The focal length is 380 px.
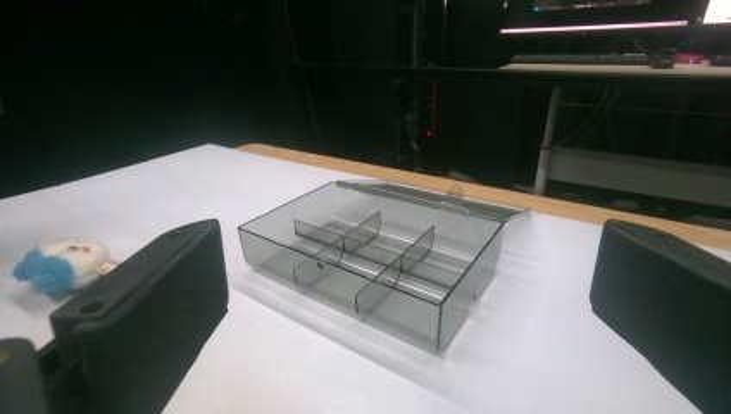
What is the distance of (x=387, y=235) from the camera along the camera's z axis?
369 millimetres

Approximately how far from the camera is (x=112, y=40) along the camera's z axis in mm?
802

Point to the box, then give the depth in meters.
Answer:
[373,257], 0.326 meters

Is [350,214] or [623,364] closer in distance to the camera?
[623,364]

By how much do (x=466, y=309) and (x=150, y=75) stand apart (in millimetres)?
948

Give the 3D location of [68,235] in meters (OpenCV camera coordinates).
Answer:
(-0.316, 0.030, 0.395)

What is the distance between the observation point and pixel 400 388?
0.701 feet

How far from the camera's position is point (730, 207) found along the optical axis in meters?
1.422

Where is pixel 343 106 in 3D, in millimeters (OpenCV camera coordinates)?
(-115, -541, 2014)

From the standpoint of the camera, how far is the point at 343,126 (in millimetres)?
2059

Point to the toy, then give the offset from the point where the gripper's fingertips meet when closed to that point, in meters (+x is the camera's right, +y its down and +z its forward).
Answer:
(62,261), offset (-0.245, 0.036, 0.177)

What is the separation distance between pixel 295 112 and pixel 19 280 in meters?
1.332

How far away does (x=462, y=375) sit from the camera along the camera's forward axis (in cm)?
22.2

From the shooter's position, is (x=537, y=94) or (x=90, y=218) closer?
(x=90, y=218)

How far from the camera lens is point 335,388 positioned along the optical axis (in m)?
0.215

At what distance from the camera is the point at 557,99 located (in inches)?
59.36

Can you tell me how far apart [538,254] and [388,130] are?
1.725 meters

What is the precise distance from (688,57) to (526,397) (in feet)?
4.632

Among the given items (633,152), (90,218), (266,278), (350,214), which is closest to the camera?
(266,278)
